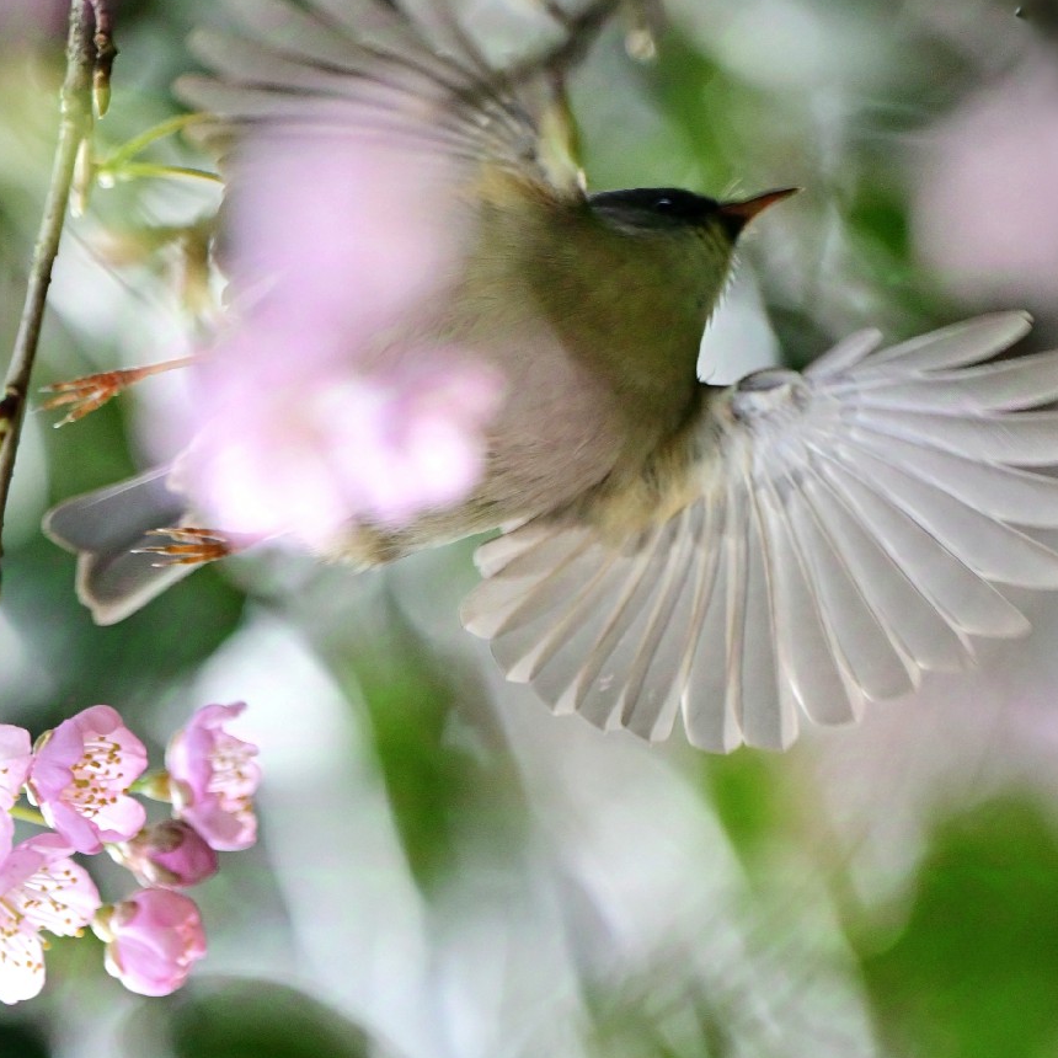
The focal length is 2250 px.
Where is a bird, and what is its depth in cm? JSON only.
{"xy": [630, 434], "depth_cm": 25.6}
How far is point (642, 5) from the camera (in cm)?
27.4
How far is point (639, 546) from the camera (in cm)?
26.4
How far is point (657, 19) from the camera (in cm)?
27.5
